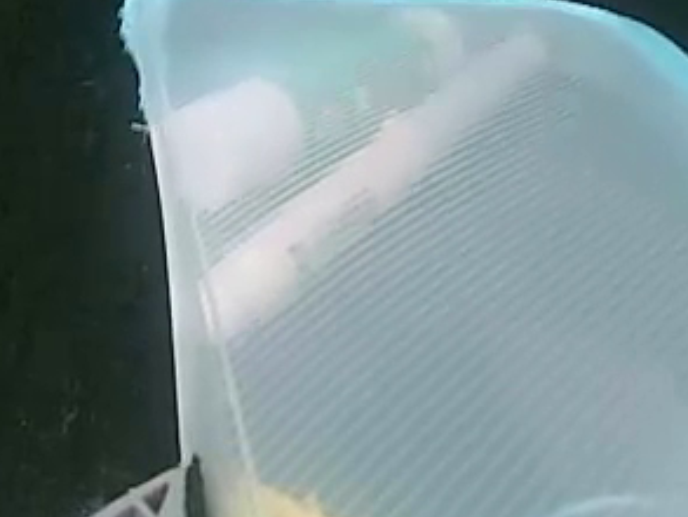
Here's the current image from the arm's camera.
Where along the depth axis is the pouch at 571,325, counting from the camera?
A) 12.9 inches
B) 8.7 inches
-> B
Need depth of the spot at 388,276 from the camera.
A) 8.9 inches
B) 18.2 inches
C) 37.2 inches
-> A
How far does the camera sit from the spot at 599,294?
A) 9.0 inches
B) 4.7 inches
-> A
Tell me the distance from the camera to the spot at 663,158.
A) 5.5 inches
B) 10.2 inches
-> B
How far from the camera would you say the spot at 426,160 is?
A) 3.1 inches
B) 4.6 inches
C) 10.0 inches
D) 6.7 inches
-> C
